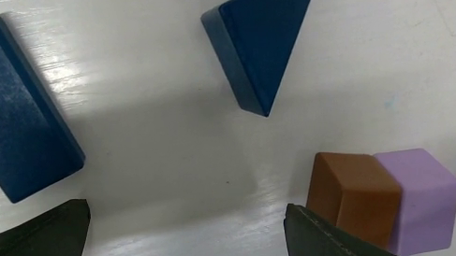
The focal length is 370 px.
The side offset from the fingertips to the dark blue triangular block @ (266, 31) works out to 0.03 m to the right.
The forward distance from the fingertips along the gripper's axis to the dark blue triangular block @ (266, 31) is 0.03 m.
